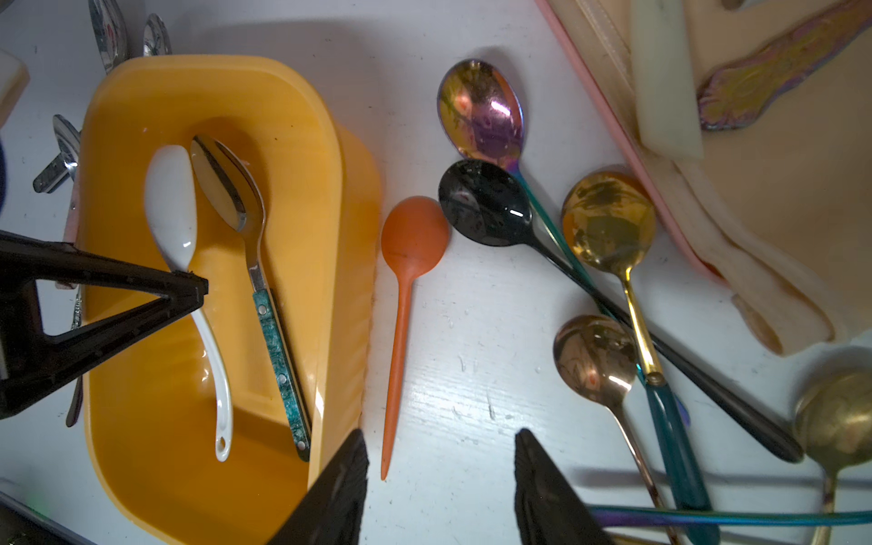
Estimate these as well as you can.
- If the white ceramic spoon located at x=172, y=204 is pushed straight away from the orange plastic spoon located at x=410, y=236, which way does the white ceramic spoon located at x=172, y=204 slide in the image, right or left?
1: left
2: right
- 1
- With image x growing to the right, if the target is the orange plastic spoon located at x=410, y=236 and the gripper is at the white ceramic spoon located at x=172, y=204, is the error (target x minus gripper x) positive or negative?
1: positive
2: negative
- 1
